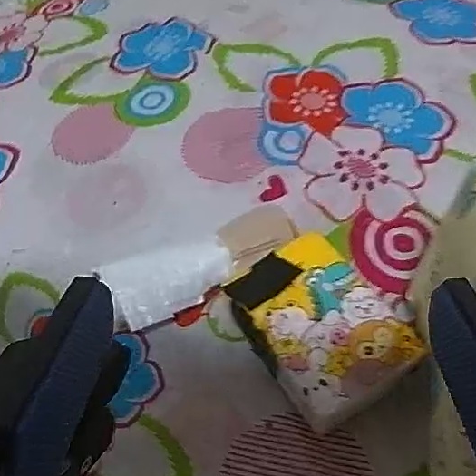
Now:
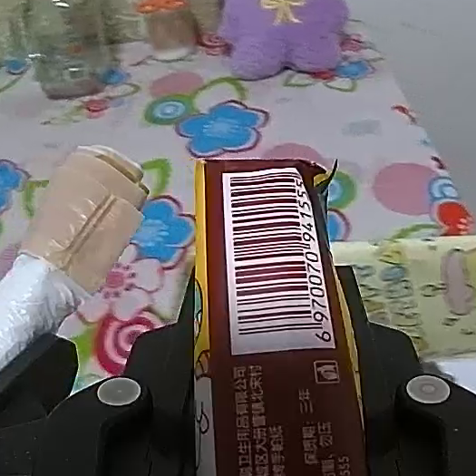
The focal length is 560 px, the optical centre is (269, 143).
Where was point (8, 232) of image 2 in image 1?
[199, 99]
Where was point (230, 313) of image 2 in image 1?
moved
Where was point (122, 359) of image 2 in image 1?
[391, 270]
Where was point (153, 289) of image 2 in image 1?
[414, 185]
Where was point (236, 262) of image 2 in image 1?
moved
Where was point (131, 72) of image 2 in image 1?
out of view
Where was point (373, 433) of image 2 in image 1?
on the gripper
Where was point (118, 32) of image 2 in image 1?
out of view
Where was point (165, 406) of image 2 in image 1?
on the gripper
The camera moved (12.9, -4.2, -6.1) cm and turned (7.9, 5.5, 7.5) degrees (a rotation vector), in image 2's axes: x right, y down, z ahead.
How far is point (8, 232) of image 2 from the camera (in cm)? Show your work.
Match in image 1: (199, 99)
Lens distortion: too large to triangulate
Depth ≈ 40.5 cm
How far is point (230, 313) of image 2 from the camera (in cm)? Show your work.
Match in image 1: it moved, so can't triangulate
Depth ≈ 7.5 cm
